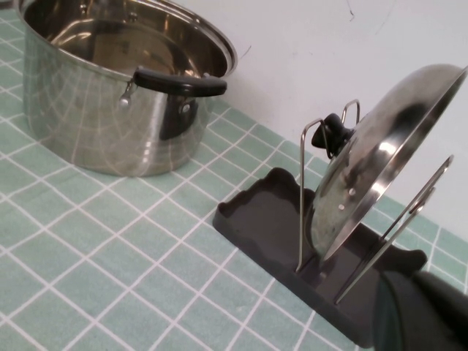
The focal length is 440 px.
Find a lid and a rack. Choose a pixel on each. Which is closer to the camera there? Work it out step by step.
Lid: at (373, 168), depth ≈ 33.5 cm
Rack: at (256, 219), depth ≈ 49.7 cm
Depths: 33.5 < 49.7
Closer: lid
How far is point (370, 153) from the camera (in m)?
0.339
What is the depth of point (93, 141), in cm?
43.8
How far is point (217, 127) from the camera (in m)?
0.610
